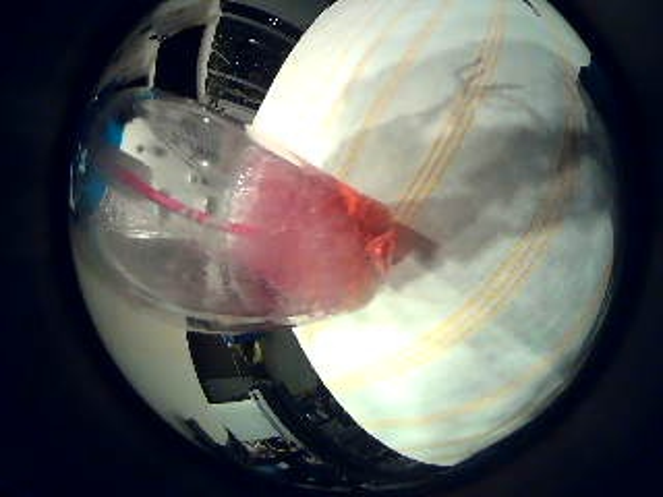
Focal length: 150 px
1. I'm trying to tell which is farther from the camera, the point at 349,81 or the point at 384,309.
point at 349,81
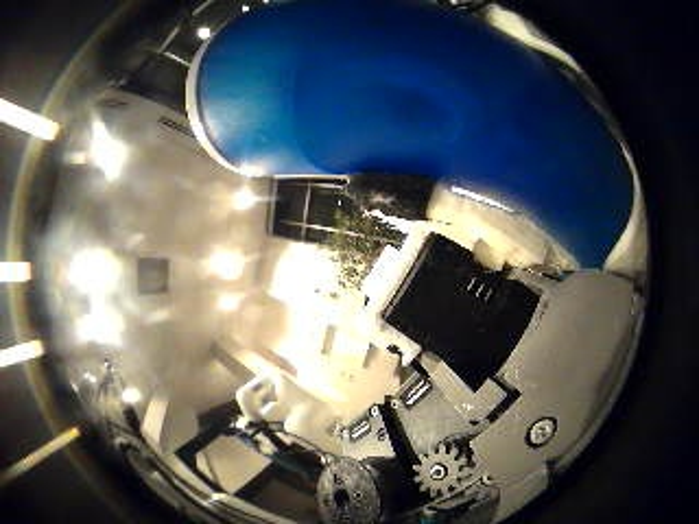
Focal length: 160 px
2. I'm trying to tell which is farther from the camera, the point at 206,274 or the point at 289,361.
point at 289,361
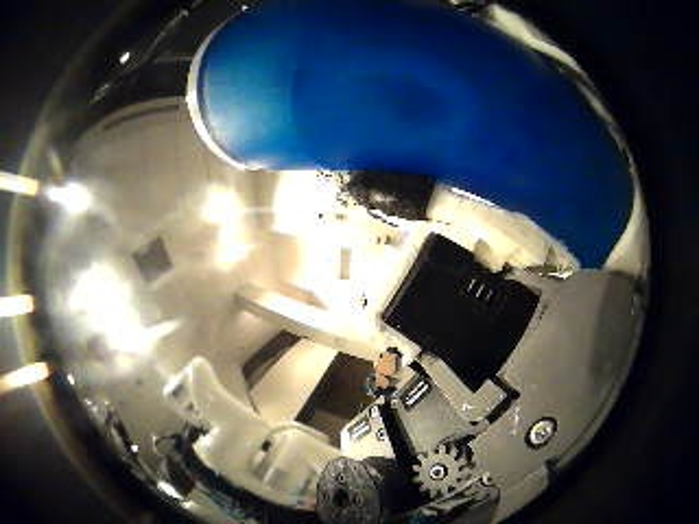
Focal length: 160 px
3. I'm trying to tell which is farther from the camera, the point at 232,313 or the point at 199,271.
point at 232,313
